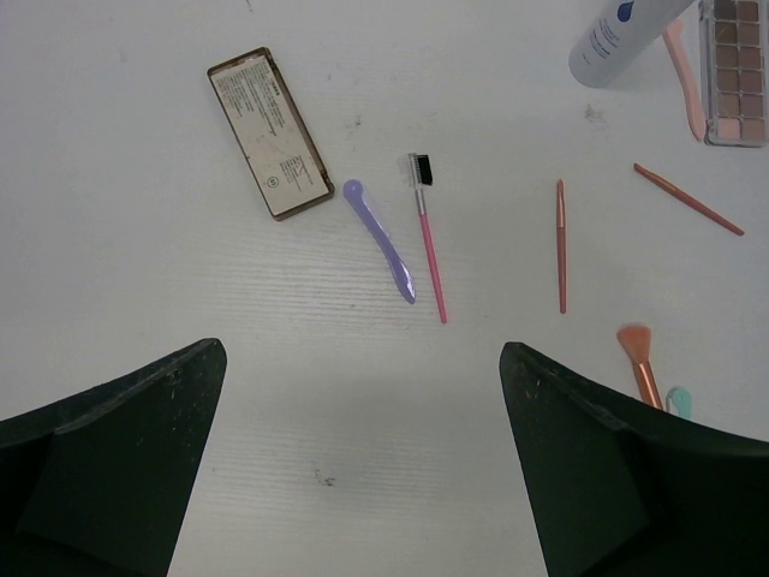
(1) How far in the gripper's pointing direction does the purple stick lie beyond the fingertips, in inches? Roughly is fine.
Solution: 7 inches
(2) Would the tool's pointing direction hit within 2 inches of the purple stick?
Solution: no
(3) Measure the sideways offset of the closed palette from the jaws. (in inches) Roughly is fine.
Solution: 3 inches left
(4) Relative to the gripper, is the pink-handled brush on the left?
Solution: no
(5) If the hand keeps moving straight where it points, how far until the fingertips are level with the pink-handled brush, in inches? Roughly is fine.
Solution: 7 inches
(6) Give me the range from the camera to the closed palette. (in inches) Roughly is fine.
Solution: 14 inches
